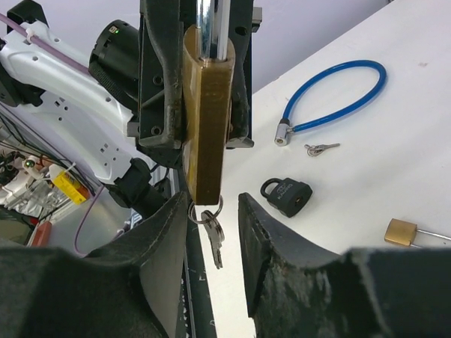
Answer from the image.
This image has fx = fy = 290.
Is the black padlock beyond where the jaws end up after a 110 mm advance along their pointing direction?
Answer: Yep
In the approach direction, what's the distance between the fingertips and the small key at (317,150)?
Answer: 258 mm forward.
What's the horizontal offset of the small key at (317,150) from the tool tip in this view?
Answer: Looks like 178 mm to the right.
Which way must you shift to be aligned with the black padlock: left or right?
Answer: The black padlock? right.
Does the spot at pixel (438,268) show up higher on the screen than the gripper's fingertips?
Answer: Nope.
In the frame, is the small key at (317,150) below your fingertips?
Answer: Nope.
